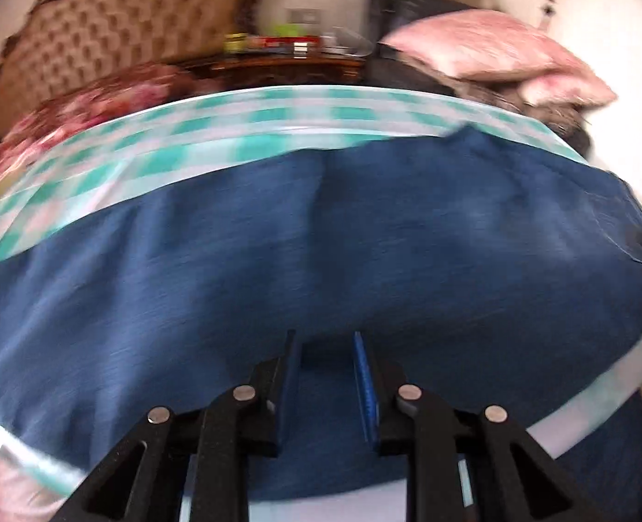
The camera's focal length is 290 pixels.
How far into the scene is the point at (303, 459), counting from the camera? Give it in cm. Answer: 9.2 centimetres
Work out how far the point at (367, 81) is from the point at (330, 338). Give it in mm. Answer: 1032 millimetres
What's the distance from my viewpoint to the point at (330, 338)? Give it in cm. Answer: 12.4 centimetres
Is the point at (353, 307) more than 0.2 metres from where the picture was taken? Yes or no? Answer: No
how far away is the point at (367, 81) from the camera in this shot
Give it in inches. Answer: 34.7 inches
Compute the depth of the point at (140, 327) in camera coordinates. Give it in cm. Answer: 12.5 centimetres
